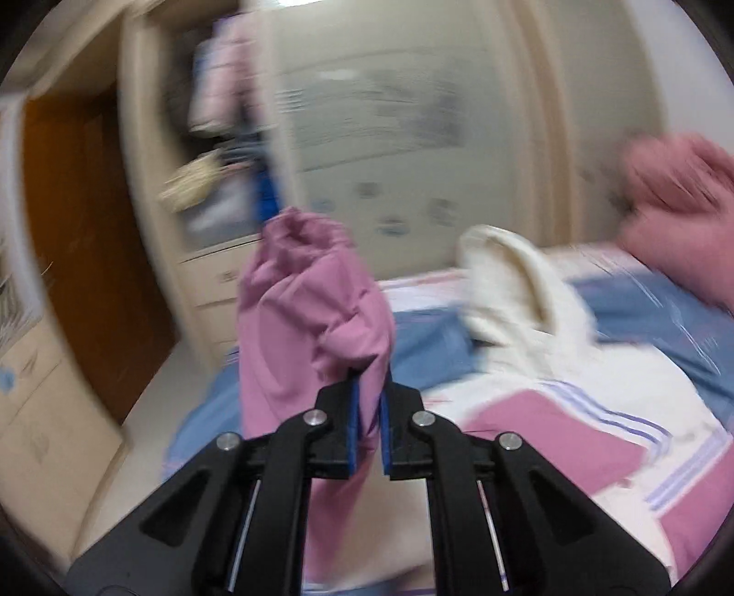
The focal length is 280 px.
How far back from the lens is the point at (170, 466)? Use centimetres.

32.7 centimetres from the camera.

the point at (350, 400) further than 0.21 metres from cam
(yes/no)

No.

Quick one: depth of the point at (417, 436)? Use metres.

Looks like 0.069 metres.

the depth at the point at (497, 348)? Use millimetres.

412 millimetres.

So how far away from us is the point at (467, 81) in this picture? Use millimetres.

It's 680 millimetres away.

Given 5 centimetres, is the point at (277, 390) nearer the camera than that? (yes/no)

No.

